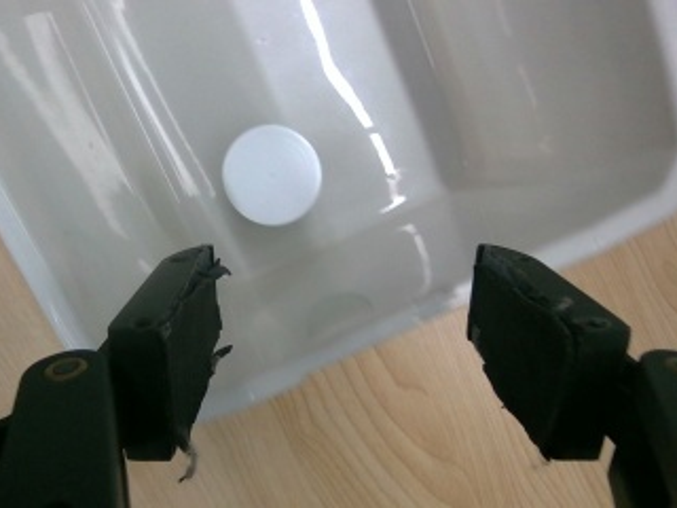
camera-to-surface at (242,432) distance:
25.9 centimetres
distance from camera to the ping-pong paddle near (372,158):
not in this picture
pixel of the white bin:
(17,200)
